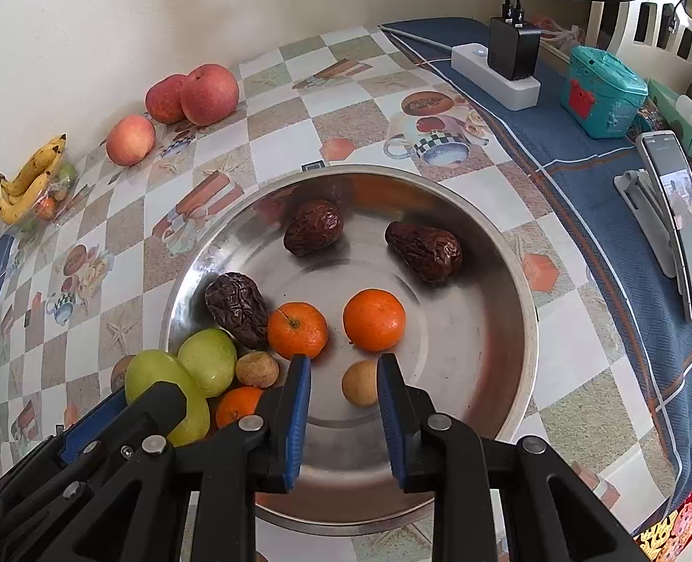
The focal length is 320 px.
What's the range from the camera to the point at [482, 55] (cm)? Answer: 27.2 centimetres.
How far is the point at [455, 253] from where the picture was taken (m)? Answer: 0.180 metres.
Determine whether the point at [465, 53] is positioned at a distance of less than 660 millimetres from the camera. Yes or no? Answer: Yes.
